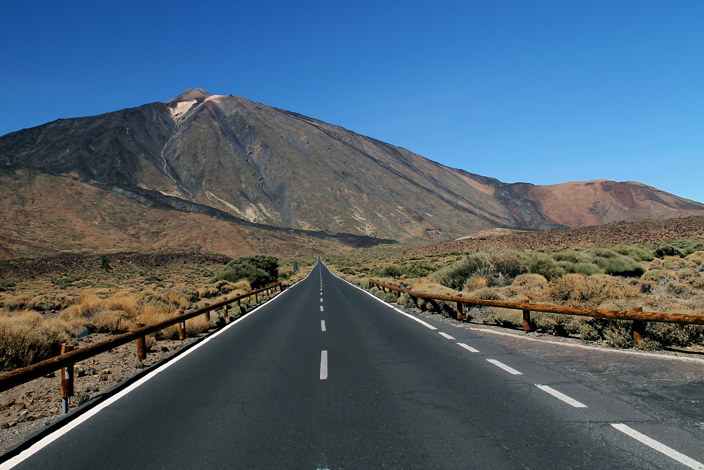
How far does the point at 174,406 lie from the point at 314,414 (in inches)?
77.6

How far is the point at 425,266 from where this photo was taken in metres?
36.6

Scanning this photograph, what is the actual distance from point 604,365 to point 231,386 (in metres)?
6.10

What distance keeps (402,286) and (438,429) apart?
19131 millimetres

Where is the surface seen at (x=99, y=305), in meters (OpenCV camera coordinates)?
(-9.24, 2.56, 15.31)

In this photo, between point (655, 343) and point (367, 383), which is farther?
point (655, 343)

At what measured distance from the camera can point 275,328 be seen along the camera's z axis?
12.5 m

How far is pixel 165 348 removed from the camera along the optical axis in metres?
9.91

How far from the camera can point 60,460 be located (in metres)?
4.07

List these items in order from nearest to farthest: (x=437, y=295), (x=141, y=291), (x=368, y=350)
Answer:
(x=368, y=350) < (x=437, y=295) < (x=141, y=291)

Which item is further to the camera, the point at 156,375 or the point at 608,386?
the point at 156,375

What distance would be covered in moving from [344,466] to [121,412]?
3401mm

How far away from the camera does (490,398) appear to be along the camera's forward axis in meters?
5.49

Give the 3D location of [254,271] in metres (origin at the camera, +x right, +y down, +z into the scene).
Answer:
(-8.33, 3.11, 35.66)

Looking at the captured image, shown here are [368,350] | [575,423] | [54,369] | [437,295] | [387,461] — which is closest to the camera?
[387,461]

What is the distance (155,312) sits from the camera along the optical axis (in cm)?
1342

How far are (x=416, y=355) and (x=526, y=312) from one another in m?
3.91

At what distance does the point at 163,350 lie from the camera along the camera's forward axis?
9.79 meters

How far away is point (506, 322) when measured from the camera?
11547 millimetres

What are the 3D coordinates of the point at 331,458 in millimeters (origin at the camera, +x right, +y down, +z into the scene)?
(-195, 2085, 3916)

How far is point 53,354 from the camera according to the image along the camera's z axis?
28.1 feet

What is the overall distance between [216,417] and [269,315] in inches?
424

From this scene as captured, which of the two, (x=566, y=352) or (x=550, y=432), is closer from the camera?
(x=550, y=432)
